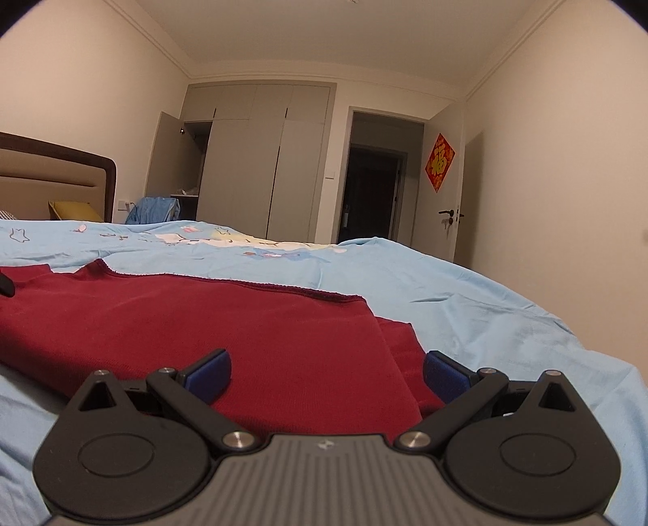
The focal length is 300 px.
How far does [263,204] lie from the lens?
2.94 meters

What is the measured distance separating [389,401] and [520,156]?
226.3 cm

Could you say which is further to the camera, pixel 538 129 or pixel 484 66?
pixel 484 66

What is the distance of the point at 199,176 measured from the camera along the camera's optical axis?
3.56 metres

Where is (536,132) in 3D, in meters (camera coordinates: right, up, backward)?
(1.401, 0.978, -1.507)

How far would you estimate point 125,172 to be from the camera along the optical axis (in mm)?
2262

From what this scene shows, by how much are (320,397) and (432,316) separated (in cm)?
26.5

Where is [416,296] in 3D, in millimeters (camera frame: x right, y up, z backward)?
(142, -31, -475)

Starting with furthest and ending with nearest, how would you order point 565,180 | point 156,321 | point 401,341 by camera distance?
point 565,180 → point 401,341 → point 156,321

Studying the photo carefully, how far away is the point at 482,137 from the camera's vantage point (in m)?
2.26

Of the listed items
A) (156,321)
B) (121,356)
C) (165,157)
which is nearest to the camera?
(121,356)

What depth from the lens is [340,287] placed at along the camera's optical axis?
0.49 meters

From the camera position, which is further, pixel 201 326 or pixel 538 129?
pixel 538 129

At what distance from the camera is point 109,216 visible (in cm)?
189.0

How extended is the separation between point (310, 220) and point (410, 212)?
1.68 meters

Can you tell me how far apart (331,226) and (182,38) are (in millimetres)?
2687

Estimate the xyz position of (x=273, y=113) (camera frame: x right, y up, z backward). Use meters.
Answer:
(-0.578, 1.729, -2.831)

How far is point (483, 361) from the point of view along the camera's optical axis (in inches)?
9.58

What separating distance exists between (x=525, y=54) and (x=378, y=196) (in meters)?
3.02

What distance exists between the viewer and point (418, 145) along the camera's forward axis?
3726 millimetres

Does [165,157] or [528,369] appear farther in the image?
[165,157]

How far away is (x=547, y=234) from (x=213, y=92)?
3531mm

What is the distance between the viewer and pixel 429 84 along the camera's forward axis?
8.828 ft
